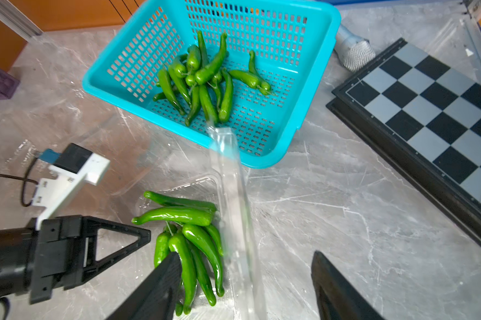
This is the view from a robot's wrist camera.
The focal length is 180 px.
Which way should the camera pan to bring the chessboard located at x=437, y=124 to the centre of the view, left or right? Right.
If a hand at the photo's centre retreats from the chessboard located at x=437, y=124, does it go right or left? Left.
